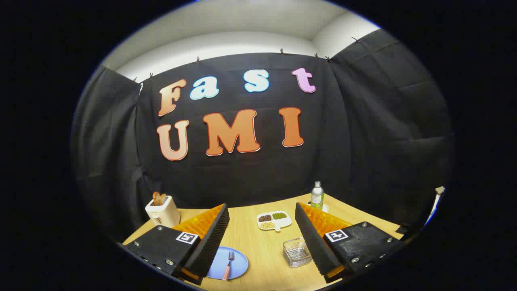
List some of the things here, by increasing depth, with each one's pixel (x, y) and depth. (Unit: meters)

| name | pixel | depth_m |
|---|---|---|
| white divided tray | [286, 222] | 0.507 |
| bottle with green label | [317, 192] | 0.513 |
| orange letter | [169, 93] | 0.758 |
| orange letter | [163, 131] | 0.774 |
| light blue letter | [206, 87] | 0.793 |
| orange letter | [242, 127] | 0.833 |
| light blue letter | [257, 80] | 0.837 |
| orange letter | [293, 138] | 0.876 |
| pink letter | [302, 76] | 0.881 |

